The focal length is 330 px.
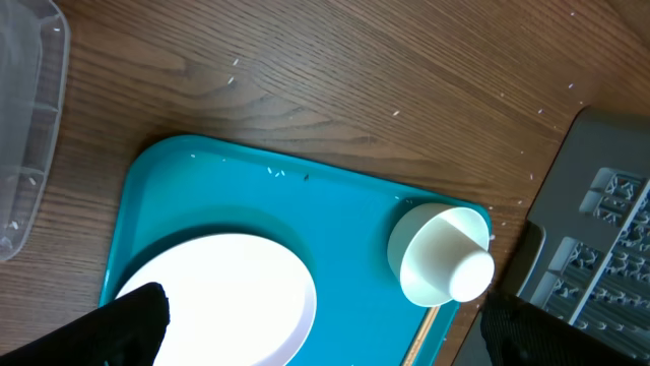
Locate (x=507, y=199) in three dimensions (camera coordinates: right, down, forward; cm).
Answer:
(23.9, 2.1, 43.5)

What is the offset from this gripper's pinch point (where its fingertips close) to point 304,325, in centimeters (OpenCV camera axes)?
(-2.2, 11.4, 24.7)

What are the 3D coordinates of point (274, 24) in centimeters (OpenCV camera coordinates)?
(-4.2, -12.7, 26.3)

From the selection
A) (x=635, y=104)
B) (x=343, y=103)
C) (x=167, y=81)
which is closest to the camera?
(x=167, y=81)

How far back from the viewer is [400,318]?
42.5 cm

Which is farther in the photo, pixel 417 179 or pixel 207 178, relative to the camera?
pixel 417 179

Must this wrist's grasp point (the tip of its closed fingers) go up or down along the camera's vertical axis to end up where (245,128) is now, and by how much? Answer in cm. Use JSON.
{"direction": "up", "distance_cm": 8.0}

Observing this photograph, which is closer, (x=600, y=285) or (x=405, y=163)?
(x=405, y=163)

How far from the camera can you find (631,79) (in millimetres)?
450

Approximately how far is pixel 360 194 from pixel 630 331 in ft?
1.18

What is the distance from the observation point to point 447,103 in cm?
34.9

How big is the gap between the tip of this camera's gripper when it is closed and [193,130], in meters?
0.21

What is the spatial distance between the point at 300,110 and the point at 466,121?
0.20 meters

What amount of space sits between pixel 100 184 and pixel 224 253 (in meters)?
0.11

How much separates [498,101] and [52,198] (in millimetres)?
434

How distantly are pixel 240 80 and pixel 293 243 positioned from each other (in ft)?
0.52

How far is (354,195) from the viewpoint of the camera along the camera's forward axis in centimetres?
33.9

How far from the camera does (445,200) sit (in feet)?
1.25

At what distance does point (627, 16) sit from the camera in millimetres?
410

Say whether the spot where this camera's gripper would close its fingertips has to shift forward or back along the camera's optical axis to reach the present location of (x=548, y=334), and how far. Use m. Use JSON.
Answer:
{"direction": "back", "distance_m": 0.027}

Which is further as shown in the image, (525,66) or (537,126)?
(537,126)

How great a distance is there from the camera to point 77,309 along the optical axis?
27.2 cm

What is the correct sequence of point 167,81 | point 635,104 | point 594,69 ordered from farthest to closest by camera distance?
point 635,104
point 594,69
point 167,81

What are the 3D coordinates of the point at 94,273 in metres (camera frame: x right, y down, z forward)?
(-0.191, 0.074, 0.268)

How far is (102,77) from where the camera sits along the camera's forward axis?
0.23m

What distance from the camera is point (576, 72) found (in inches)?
16.03

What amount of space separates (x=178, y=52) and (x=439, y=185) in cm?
29.5
